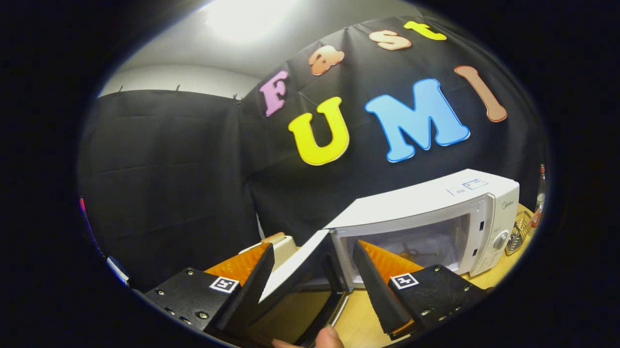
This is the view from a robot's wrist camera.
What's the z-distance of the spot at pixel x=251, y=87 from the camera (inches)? 72.4 inches
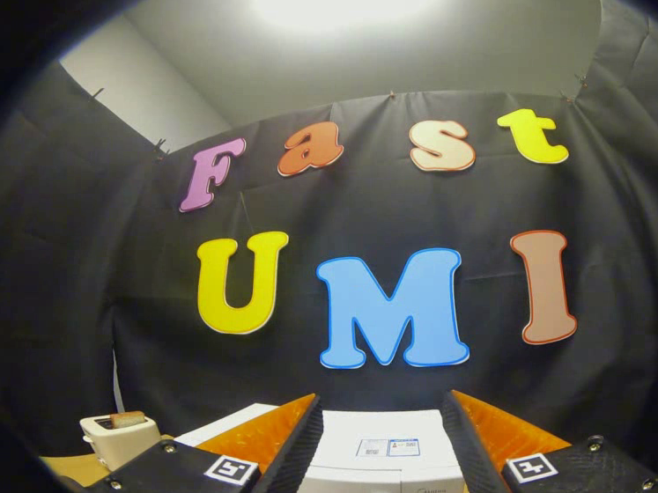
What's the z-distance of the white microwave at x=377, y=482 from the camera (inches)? 8.1 inches
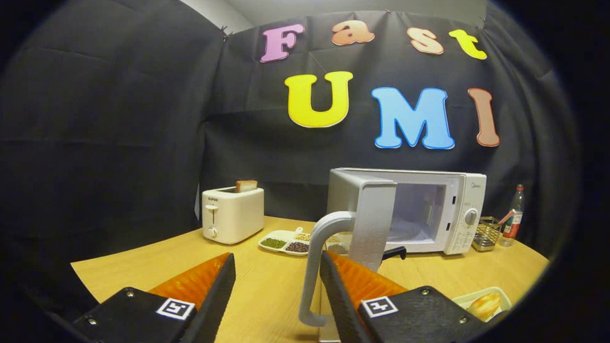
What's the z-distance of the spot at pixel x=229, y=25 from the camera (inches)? 40.8 inches
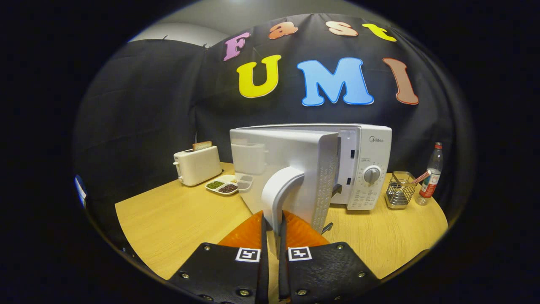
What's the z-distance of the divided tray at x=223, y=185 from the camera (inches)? 20.4 inches
